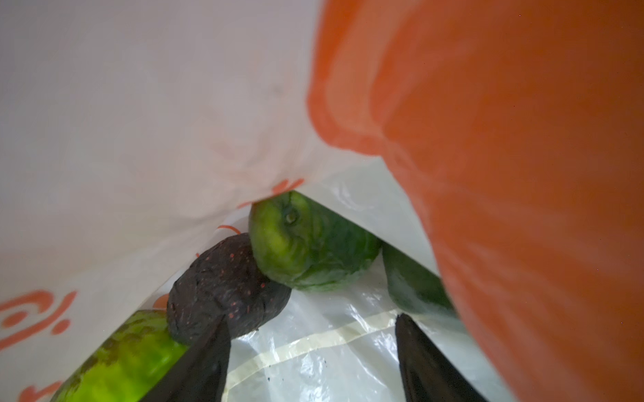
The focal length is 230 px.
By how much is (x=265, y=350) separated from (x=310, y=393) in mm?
39

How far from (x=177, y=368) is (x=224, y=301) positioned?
47mm

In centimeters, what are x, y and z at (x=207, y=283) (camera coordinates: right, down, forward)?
(-5.9, 3.9, 11.8)

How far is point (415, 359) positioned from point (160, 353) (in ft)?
0.49

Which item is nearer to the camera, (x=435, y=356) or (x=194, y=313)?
(x=435, y=356)

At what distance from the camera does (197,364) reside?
0.228ft

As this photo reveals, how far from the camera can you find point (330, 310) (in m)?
0.15

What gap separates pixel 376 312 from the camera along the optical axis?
0.14m

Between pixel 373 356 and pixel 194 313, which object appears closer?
pixel 194 313

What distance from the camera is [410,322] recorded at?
87mm

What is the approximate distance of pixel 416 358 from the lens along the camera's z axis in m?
0.08

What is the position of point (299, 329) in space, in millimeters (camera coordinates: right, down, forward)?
(-15, 81, 159)

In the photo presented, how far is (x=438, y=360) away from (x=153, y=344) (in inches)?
6.31

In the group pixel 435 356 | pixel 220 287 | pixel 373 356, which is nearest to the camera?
pixel 435 356

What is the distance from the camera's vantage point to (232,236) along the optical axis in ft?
0.45

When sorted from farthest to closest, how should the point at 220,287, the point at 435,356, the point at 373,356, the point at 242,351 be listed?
the point at 242,351 → the point at 373,356 → the point at 220,287 → the point at 435,356

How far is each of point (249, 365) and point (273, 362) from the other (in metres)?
0.02

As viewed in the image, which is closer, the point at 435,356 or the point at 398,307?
the point at 435,356

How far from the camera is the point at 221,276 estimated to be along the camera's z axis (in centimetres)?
11.6

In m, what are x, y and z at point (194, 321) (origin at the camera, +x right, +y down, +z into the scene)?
(-0.069, 0.060, 0.124)

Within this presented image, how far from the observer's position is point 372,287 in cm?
14.5

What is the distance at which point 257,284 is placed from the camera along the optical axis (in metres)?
0.12

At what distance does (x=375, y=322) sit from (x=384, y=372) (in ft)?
0.09
